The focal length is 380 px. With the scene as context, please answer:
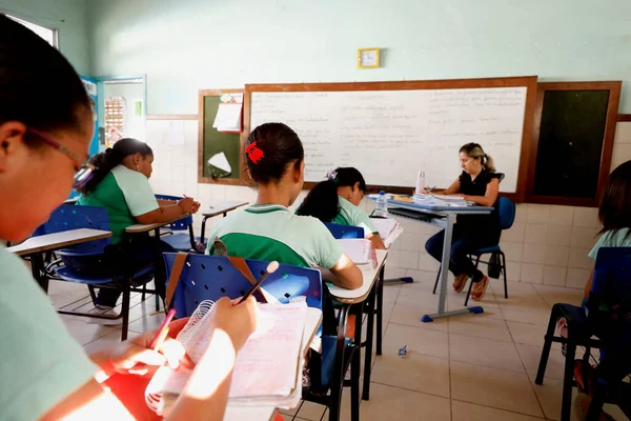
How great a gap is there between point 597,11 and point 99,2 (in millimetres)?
5418

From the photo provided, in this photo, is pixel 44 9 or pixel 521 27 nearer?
pixel 521 27

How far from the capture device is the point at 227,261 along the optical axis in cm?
105

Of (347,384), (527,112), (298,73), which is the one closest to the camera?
(347,384)

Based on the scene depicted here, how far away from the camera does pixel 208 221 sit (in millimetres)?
4762

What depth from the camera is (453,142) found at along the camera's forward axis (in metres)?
3.69

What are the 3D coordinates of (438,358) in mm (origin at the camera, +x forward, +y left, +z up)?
(2268, -731, -881)

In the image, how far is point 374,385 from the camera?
1986 millimetres

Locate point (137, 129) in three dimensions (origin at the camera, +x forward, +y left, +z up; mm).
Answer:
(4887, 2292, 1034)

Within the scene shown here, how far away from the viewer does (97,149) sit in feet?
16.5

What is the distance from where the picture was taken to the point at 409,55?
147 inches

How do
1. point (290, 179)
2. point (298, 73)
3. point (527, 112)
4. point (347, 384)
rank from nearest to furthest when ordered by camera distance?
point (290, 179) < point (347, 384) < point (527, 112) < point (298, 73)

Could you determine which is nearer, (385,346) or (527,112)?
(385,346)

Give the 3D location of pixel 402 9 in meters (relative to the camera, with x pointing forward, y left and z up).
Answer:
(3.71, -0.85, 1.96)

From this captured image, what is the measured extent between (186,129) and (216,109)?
0.48 m

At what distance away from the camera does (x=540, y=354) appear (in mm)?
2369

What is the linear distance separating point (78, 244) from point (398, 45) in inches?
128

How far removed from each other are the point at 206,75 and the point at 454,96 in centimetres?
277

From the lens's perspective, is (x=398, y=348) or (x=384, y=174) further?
(x=384, y=174)

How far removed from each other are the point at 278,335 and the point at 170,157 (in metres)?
4.46

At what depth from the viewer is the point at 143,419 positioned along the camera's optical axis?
24.6 inches

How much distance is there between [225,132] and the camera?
14.4 ft

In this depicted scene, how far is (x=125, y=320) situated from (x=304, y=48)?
314cm
